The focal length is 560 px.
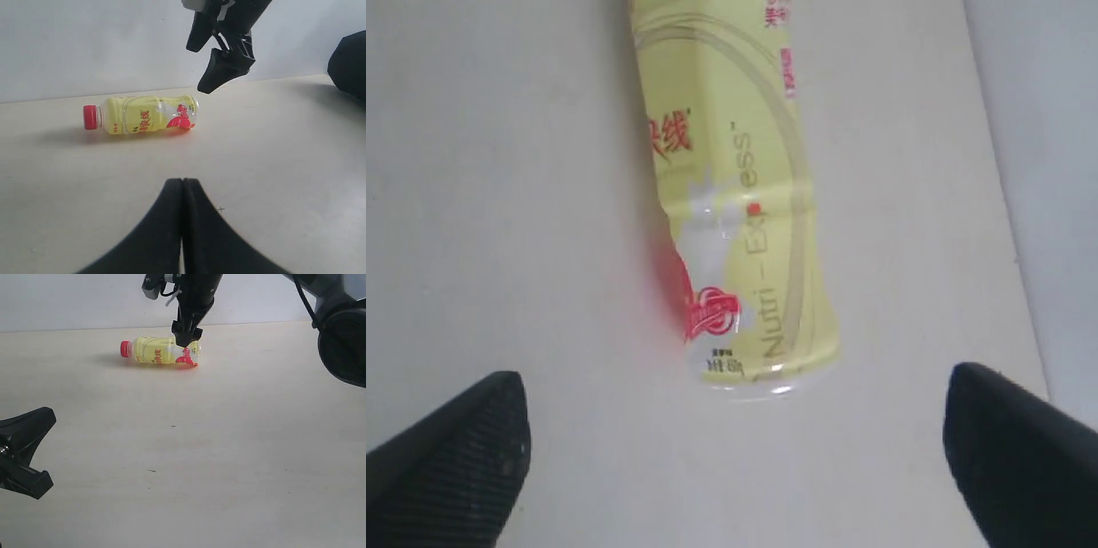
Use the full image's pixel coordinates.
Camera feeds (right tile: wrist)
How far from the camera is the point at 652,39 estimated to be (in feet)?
0.679

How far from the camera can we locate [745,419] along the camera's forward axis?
0.904ft

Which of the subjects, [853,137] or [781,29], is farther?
[853,137]

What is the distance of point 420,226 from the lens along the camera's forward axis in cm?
22.5

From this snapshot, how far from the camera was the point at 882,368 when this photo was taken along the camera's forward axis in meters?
0.304

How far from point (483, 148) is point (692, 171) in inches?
3.59

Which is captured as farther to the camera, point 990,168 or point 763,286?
point 990,168

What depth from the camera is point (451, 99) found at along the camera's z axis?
0.749 feet

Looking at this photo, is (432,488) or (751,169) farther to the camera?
(751,169)

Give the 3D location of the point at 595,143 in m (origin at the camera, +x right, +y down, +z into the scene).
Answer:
(-0.059, -0.048, 0.247)

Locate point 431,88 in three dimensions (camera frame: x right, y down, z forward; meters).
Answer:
(-0.118, -0.065, 0.226)

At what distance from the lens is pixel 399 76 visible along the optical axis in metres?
0.222

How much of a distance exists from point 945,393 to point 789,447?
0.326 feet

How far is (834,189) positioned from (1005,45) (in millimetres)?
110

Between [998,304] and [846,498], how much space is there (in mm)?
142

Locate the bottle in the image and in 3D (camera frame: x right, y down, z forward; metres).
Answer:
(733,206), at (0.001, -0.017, 0.206)

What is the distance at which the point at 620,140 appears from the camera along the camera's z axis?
25.1 cm

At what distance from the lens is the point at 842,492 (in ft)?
0.973
